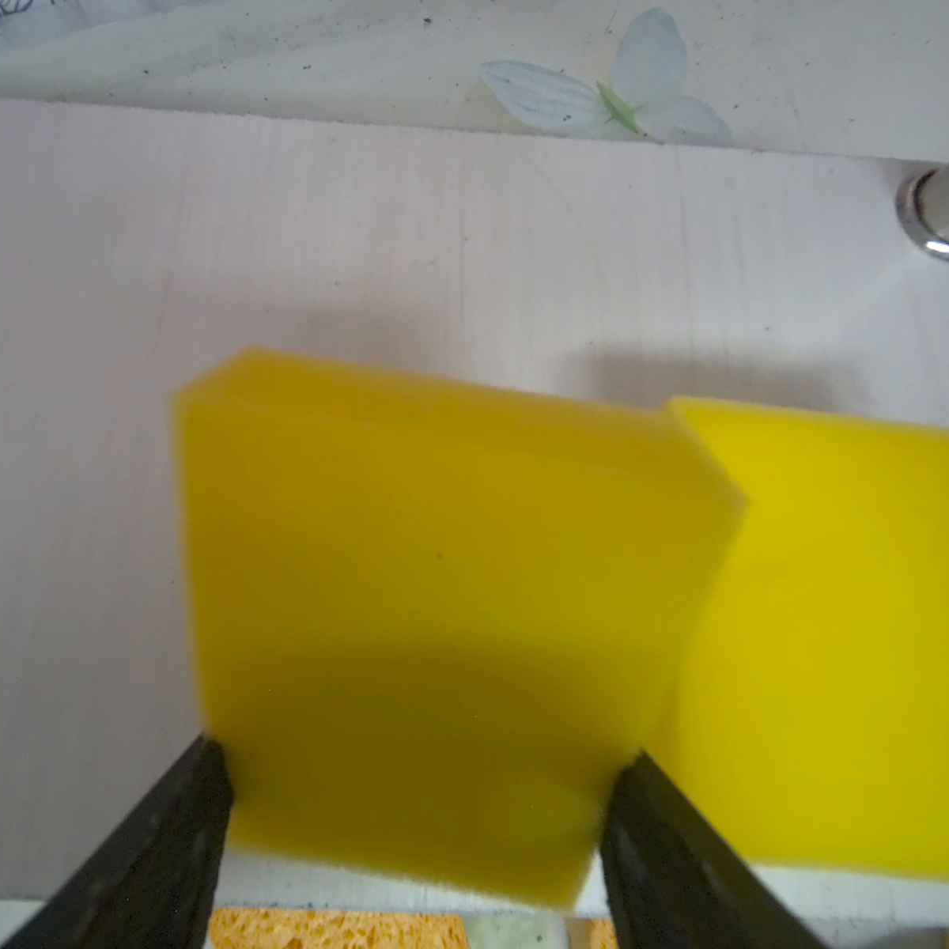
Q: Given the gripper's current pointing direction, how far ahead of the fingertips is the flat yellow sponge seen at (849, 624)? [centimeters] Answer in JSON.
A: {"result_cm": 2.0}
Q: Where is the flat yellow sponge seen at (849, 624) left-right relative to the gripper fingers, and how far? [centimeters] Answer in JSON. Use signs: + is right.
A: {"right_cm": 8.9}
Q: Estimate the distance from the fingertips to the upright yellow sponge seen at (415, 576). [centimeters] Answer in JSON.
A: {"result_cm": 4.4}
